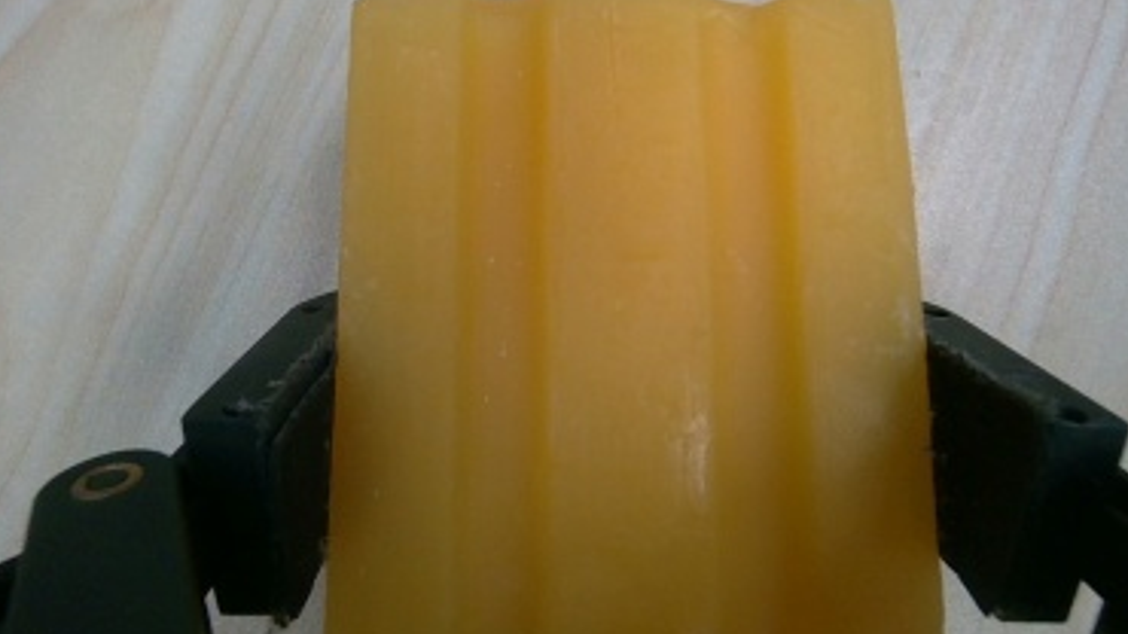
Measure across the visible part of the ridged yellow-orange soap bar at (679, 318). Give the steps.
Physical span ≈ 6.3 cm
Endpoints: (339, 318), (922, 318)
Span in the image = 922 - 339 = 583 px
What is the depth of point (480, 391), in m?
0.069
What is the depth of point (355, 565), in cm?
6.8
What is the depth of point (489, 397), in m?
0.069
